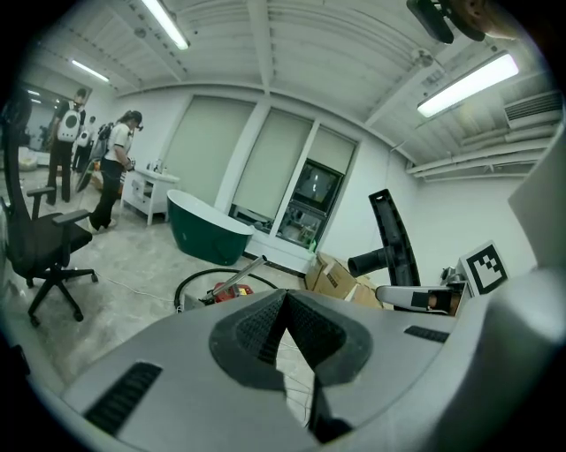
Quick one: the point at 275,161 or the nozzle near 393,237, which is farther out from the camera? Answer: point at 275,161
